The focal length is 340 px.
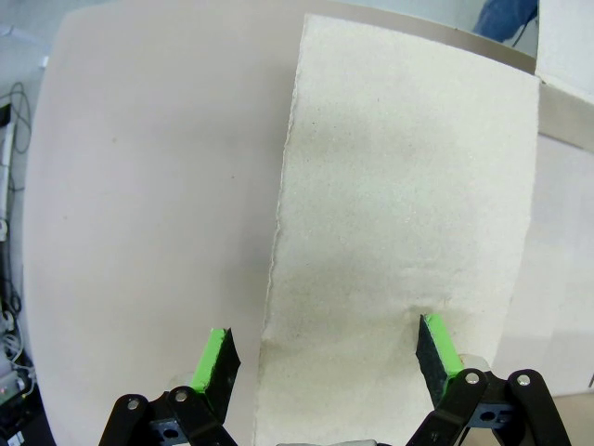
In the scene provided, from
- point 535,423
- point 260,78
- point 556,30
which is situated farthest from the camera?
point 260,78

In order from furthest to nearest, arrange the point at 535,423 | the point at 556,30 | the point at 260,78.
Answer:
the point at 260,78 → the point at 556,30 → the point at 535,423

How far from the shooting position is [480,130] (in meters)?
0.131

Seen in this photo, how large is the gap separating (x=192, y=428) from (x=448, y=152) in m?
0.140

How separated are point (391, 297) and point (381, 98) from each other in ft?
0.279

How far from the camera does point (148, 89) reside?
0.842ft

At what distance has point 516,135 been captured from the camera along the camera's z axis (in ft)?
0.431

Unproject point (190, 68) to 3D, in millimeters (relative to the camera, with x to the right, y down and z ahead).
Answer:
(-89, -134, 251)

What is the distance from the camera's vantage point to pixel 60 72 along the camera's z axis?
0.864 ft

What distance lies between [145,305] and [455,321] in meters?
0.252

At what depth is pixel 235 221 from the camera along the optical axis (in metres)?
0.262

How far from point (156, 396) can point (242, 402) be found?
92mm

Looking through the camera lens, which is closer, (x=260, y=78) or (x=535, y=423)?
(x=535, y=423)

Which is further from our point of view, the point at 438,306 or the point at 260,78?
the point at 260,78

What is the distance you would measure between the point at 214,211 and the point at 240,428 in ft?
0.688

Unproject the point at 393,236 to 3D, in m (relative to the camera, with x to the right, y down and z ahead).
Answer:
(0.041, 0.003, 0.138)

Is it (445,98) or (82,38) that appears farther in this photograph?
(82,38)

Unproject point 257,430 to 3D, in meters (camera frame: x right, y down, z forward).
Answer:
(-0.021, 0.105, 0.153)

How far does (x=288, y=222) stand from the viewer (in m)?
0.139

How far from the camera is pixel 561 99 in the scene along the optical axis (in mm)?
143

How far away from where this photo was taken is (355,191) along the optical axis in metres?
0.136

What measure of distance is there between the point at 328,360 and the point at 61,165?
11.95 inches

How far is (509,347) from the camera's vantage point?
24.8cm
